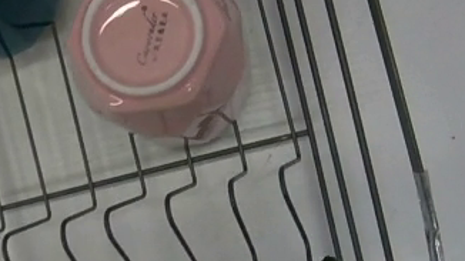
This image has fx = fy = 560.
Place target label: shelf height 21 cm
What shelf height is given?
The given shelf height is 21 cm.
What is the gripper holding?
No gripper is clearly visible, and nothing is seen being held.
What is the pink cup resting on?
The pink cup is upside down on a dark wire rack.
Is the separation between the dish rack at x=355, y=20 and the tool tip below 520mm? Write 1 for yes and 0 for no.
1
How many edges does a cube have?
A cube has 12 edges.
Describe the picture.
An upside-down pink cup sits on a dark wire rack over a pale surface, with part of a teal-blue object at the top left.
